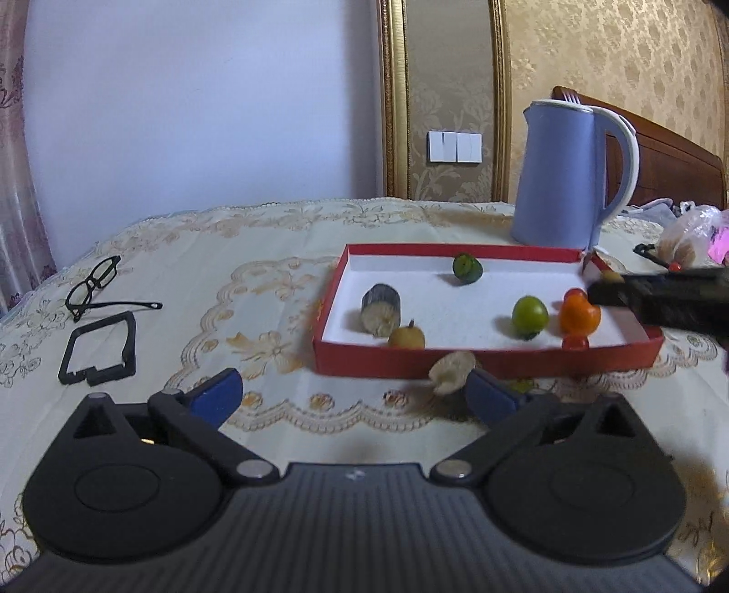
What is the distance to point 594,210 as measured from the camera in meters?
0.41

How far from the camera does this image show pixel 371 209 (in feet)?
2.14

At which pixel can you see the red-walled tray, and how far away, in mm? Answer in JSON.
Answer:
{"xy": [395, 365], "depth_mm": 242}

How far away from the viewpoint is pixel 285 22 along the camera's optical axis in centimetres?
74.7

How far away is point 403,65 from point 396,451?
0.91 metres

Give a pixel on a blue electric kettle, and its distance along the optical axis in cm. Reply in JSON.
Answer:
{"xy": [563, 178], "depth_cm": 40.0}

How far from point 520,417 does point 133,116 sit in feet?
3.76

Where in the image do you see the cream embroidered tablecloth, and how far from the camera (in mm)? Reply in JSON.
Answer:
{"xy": [274, 237], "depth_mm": 530}

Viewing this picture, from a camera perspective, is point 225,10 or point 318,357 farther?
point 225,10

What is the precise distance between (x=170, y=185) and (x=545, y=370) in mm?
1052

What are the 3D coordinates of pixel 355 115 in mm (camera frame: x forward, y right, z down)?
(915, 3, -510)

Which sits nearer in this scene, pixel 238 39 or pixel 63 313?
pixel 63 313

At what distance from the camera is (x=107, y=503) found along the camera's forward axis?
1.59 inches

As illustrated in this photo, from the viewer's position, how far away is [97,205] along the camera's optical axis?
86.4 centimetres

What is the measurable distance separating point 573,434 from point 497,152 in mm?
1055

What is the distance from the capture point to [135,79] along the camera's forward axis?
722 mm

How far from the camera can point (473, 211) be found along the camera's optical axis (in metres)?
0.64

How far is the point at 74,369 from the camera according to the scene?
0.25 meters

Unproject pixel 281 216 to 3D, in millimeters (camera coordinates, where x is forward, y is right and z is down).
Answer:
(633, -140, -138)
